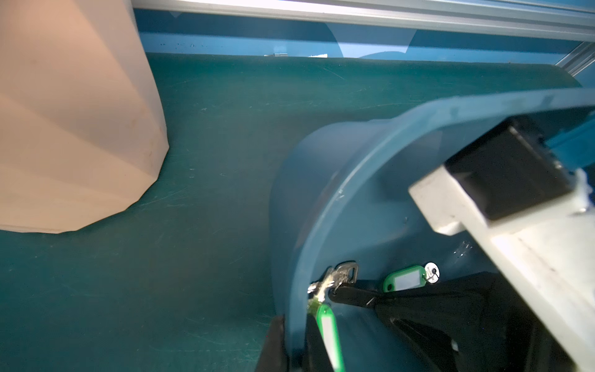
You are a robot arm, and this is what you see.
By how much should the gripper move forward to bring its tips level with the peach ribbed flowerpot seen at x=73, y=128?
46 millimeters ahead.
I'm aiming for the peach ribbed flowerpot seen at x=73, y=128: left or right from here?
Confirmed: left.
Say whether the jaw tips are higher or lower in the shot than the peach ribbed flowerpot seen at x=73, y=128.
In the shot, the jaw tips appear lower than the peach ribbed flowerpot seen at x=73, y=128.
